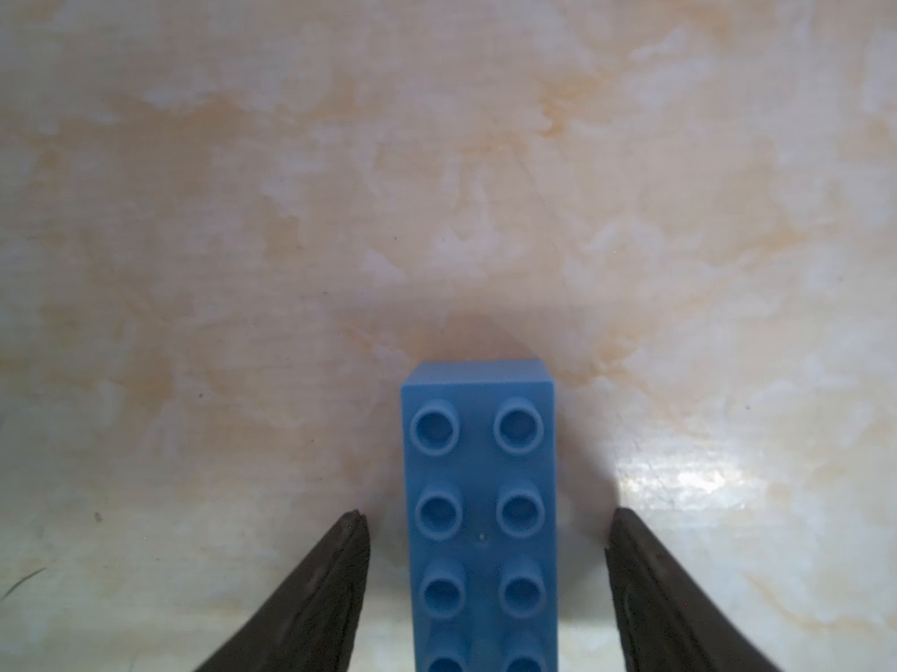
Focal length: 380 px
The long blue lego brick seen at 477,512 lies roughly 2 cm from the fingertips.
